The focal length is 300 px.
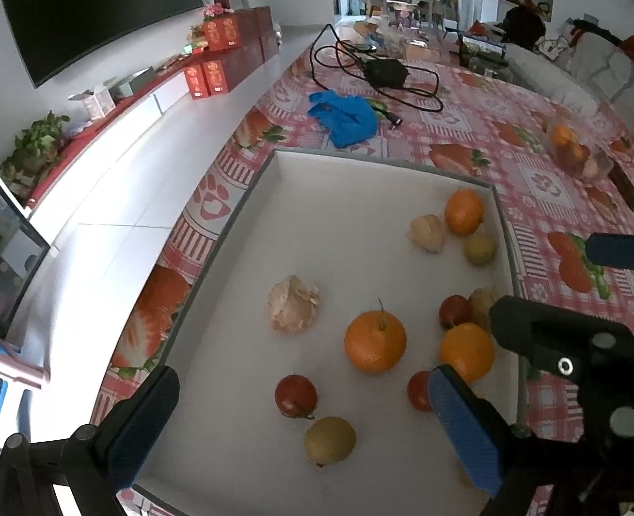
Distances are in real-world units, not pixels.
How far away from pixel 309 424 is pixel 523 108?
654 mm

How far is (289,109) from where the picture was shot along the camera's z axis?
0.389m

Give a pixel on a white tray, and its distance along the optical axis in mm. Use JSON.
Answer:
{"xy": [261, 204], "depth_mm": 259}

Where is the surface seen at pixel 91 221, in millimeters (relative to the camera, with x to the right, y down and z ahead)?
(-1050, -198, 1102)

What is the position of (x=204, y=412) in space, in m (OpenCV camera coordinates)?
(-0.070, 0.095, 0.158)

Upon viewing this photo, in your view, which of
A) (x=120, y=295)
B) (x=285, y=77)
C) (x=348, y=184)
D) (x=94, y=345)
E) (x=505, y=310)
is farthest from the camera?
(x=120, y=295)

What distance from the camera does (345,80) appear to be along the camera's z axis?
0.474m

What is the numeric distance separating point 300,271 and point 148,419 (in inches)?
6.30

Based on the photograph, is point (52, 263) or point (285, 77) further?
point (52, 263)

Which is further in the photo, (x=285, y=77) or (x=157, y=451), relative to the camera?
(x=285, y=77)

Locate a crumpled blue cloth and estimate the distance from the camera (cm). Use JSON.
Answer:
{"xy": [345, 116], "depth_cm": 35.5}

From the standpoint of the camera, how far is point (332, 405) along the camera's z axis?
0.524 ft

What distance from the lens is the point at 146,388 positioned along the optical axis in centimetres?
7.6

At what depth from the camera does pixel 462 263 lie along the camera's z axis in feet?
0.717

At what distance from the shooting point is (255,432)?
0.495ft

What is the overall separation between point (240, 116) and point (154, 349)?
1707 millimetres

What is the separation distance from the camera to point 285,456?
0.142 metres

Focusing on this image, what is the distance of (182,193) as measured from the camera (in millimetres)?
1157

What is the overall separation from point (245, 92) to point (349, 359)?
213.9cm
